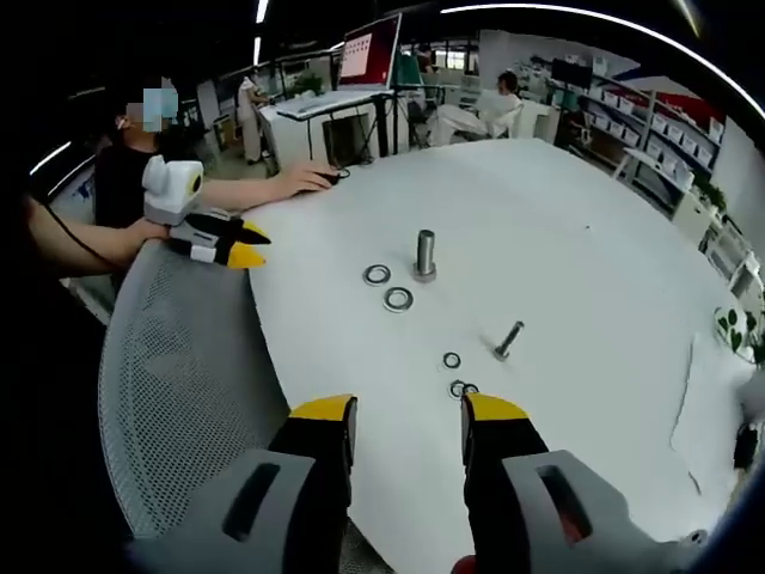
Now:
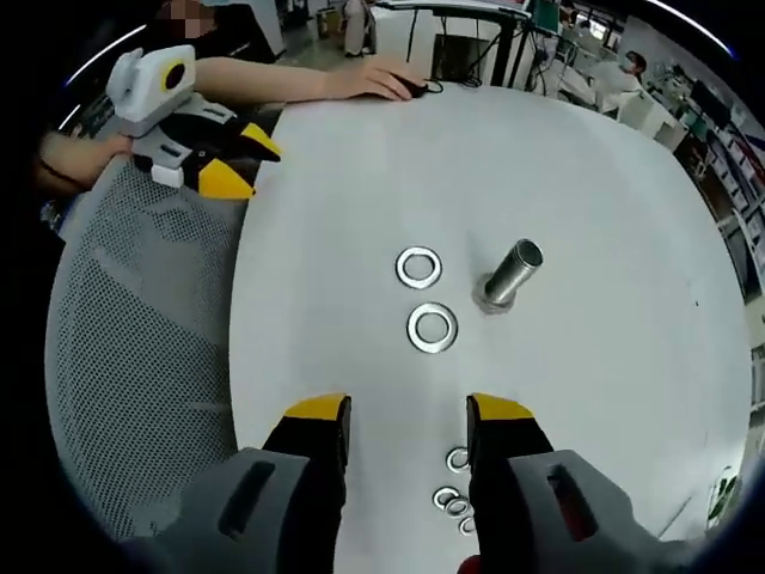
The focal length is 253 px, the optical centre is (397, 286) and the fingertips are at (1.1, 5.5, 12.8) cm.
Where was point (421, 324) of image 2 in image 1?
[390, 300]
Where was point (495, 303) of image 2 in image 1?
[426, 273]
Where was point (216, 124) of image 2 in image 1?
[223, 221]
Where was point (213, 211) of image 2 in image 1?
[230, 278]
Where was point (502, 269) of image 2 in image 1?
[418, 252]
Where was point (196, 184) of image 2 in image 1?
[225, 259]
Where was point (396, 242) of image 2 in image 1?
[358, 266]
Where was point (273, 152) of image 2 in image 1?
[266, 238]
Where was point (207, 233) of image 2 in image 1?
[227, 294]
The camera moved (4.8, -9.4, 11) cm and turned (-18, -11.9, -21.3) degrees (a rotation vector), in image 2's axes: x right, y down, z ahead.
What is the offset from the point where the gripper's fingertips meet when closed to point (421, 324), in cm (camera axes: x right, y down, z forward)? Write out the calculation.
Match in image 1: (390, 300)
Lens distortion: small
Corrected for the turn = (390, 300) rotated by (18, 11.9, 21.3) degrees = (453, 227)
Parallax in y = 227 - 324 = -97 px
Pixels from centre = 227 - 286 = -59 px
Depth = (focal length · move down - pixels from centre · move ahead) / parallax = (253 · (-9.4) - (-59) · 11) / (-97) = (-2378.2 - (-649)) / (-97) = -1729.2 / (-97) = 17.8 cm
Right of the camera = (x - centre x) · depth / focal length = (421 - 397) · 17.8 / 253 = 1.7 cm
Down from the camera = (y - centre y) · depth / focal length = (324 - 286) · 17.8 / 253 = 2.7 cm
From the fingertips = (right, down, depth) - fingertips = (1.7, 2.7, 17.8) - (1.1, 5.5, 12.8) = (0.6, -2.8, 5.0) cm
Is that point where the fingertips would close? no
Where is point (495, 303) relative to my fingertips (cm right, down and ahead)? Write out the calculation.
Match in image 1: (426, 273)
Lens distortion: small
Corrected for the turn = (426, 273) rotated by (18, 11.9, 21.3) degrees = (503, 212)
Parallax in y = 212 - 303 = -91 px
Pixels from centre = 212 - 286 = -74 px
Depth = (focal length · move down - pixels from centre · move ahead) / parallax = (253 · (-9.4) - (-74) · 11) / (-91) = (-2378.2 - (-814)) / (-91) = -1564.2 / (-91) = 17.2 cm
Right of the camera ≈ 7.1 cm
Down from the camera ≈ 1.2 cm
From the fingertips = (right, down, depth) - fingertips = (7.1, 1.2, 17.2) - (1.1, 5.5, 12.8) = (6.0, -4.3, 4.4) cm
Is that point where the fingertips would close? no
